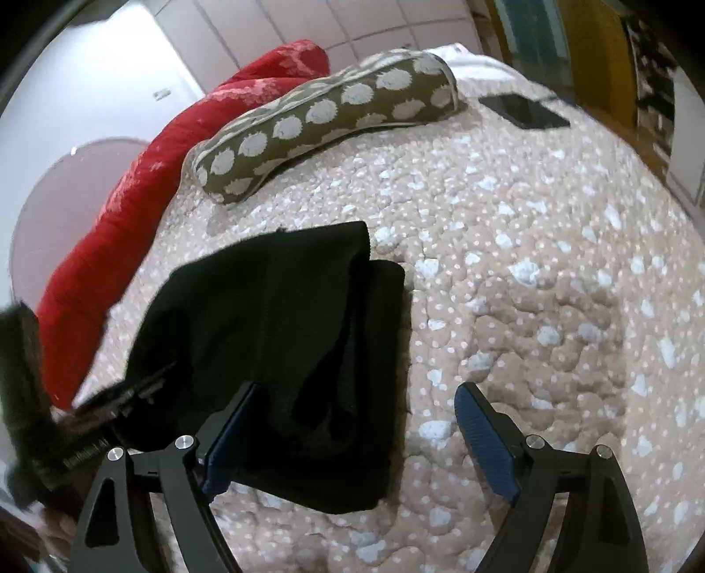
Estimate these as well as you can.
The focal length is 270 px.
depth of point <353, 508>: 99 mm
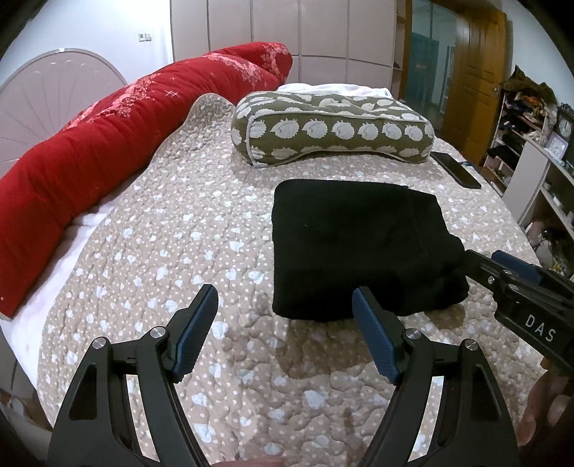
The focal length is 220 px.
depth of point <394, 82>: 1867 mm
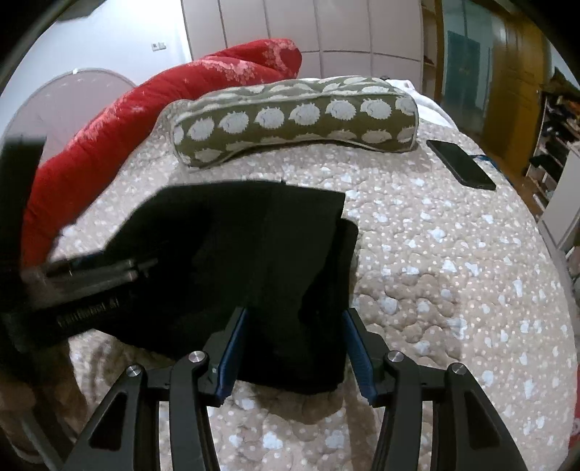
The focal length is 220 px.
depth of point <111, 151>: 343 mm
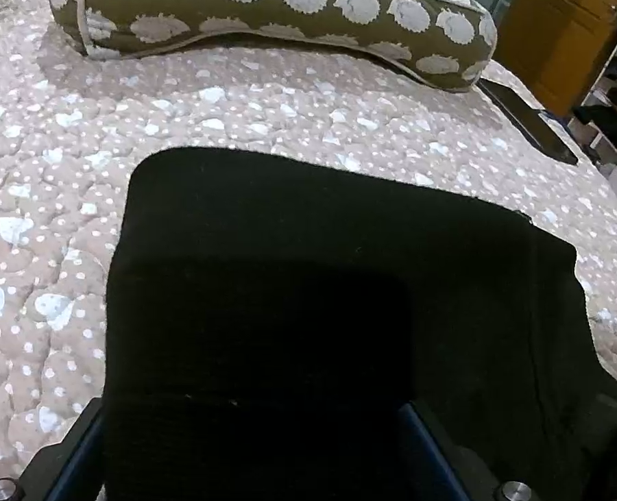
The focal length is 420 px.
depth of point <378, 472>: 97 mm
